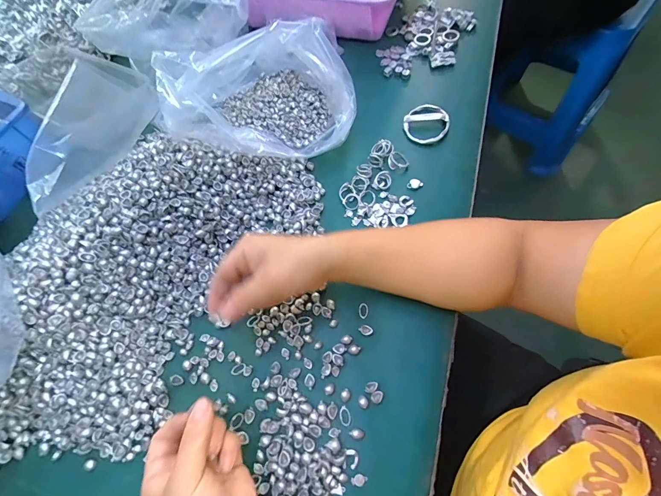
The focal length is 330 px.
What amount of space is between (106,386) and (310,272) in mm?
245

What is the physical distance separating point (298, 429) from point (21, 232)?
49.7 cm

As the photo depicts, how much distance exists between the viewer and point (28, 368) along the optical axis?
0.333 meters

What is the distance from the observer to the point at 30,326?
1.097 feet

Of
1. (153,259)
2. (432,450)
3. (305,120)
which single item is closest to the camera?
(432,450)

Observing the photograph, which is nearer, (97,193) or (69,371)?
(69,371)

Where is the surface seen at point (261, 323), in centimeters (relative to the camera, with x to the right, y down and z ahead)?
(-7.5, 8.3, 36.3)

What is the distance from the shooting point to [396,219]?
0.398 meters

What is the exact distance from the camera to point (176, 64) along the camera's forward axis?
1.172ft

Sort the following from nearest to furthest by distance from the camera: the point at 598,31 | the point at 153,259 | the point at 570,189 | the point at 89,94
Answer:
1. the point at 153,259
2. the point at 89,94
3. the point at 598,31
4. the point at 570,189

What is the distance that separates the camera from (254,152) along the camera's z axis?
16.65 inches

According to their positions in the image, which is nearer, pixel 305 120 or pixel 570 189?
pixel 305 120

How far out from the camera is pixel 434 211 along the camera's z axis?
39.7 cm

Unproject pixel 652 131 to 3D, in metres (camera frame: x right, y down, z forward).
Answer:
(1.035, -0.374, 1.070)

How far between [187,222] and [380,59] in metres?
0.377

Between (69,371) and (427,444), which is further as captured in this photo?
(69,371)

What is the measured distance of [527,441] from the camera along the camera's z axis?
24.6 cm

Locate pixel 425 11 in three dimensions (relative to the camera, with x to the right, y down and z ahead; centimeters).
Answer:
(14.9, -37.1, 52.3)

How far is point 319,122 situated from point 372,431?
0.378 metres

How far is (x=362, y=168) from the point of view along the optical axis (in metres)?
0.433

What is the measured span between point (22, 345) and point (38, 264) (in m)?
0.081

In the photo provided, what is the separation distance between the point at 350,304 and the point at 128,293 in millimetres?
244

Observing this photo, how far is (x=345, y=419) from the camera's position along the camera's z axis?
316 millimetres
